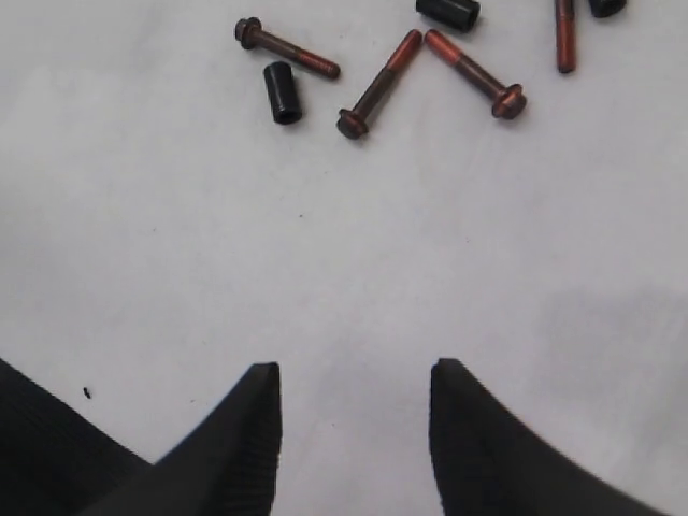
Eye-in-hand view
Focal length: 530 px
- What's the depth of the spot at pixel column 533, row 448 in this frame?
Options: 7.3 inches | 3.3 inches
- 3.3 inches
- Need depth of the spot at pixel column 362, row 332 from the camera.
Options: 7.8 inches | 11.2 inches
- 11.2 inches
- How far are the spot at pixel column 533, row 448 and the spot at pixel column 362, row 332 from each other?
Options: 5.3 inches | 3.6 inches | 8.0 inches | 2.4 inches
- 8.0 inches
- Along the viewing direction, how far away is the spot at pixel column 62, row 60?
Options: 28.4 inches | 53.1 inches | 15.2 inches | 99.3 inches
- 15.2 inches
